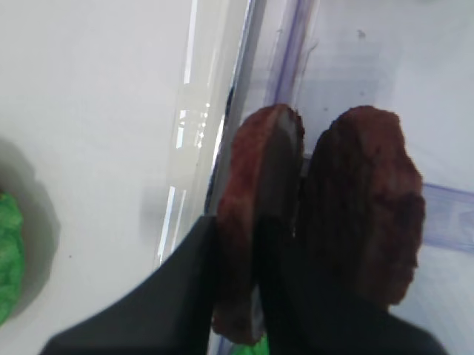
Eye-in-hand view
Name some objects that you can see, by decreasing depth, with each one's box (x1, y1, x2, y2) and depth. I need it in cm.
- clear plastic container: [240, 0, 474, 354], 18.6 cm
- green lettuce: [0, 194, 25, 325], 16.6 cm

